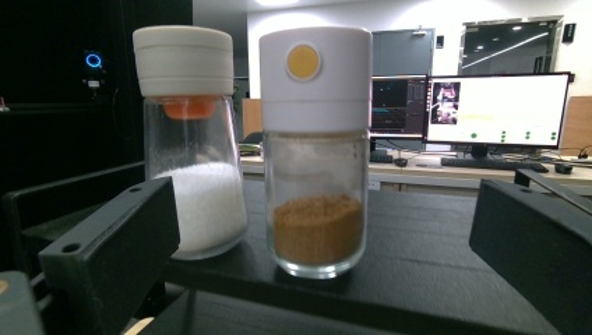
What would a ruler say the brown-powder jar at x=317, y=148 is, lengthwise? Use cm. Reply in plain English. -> It measures roughly 13.4 cm.
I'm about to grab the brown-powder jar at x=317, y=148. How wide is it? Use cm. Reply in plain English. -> roughly 6.0 cm
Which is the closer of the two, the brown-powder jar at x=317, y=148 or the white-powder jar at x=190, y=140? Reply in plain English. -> The brown-powder jar, it seems.
